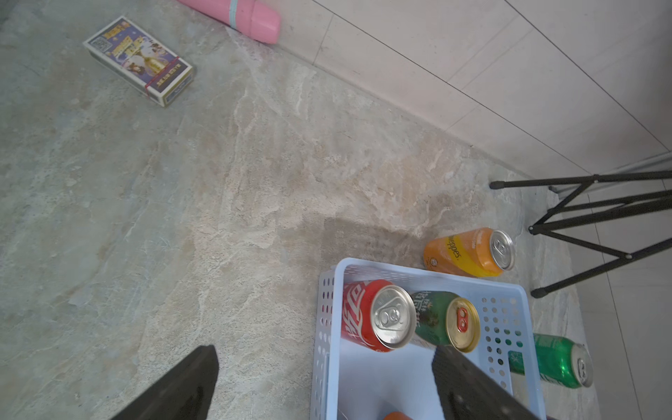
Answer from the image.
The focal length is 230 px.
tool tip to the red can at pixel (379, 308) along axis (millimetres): 96
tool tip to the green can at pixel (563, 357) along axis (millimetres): 151
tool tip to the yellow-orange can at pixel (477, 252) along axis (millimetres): 198
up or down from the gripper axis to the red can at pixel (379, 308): down
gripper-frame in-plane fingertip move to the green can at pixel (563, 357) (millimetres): right by 337, down by 223
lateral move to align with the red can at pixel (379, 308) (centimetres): right by 4.9
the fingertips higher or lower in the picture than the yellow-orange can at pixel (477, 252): lower
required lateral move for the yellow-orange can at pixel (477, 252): right
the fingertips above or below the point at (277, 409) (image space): above
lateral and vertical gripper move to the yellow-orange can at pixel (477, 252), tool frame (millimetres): right by 201, down by 89
